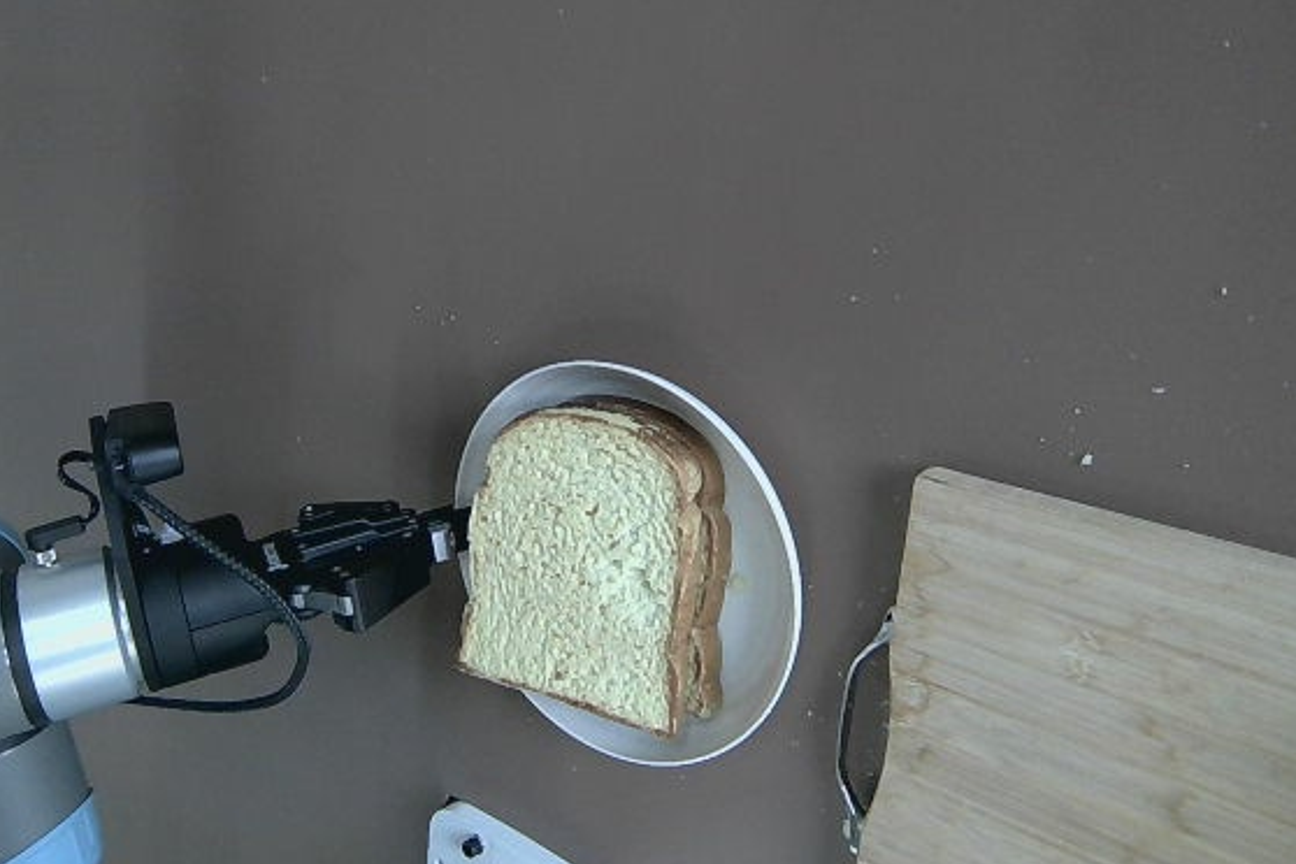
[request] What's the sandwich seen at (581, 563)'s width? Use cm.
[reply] About 12.6 centimetres
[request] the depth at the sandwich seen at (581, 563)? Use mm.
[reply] About 501 millimetres
